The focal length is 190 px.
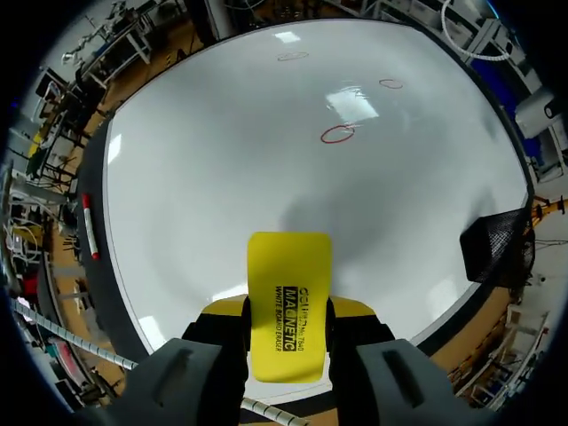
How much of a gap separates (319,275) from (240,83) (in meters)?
0.26

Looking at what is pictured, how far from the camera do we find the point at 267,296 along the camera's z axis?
0.09 meters

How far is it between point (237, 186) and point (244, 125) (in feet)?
0.25

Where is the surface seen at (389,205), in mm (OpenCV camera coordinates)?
(104, -12, 174)

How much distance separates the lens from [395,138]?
7.25 inches

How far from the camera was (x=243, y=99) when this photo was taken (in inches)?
7.96

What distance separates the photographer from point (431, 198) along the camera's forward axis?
0.17 metres

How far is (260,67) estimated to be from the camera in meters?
0.21

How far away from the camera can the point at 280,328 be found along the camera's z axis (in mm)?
90

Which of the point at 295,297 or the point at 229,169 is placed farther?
the point at 229,169

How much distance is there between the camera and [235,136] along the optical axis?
7.64 inches

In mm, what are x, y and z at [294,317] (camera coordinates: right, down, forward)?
(3, 54, 91)

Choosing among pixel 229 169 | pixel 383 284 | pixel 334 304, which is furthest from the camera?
pixel 229 169

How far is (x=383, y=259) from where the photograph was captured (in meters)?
0.17

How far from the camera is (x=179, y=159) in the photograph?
195 mm

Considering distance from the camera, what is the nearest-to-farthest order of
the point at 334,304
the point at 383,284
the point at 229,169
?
the point at 334,304
the point at 383,284
the point at 229,169

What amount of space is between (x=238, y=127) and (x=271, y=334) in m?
0.21

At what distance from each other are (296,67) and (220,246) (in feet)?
0.86

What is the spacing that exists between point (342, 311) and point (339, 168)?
142 mm

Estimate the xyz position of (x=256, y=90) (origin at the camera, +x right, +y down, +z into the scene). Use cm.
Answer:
(-4.3, -16.6, 20.3)

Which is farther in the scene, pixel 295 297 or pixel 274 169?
pixel 274 169

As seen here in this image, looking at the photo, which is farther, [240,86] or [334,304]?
[240,86]

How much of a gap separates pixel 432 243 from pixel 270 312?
0.622 feet
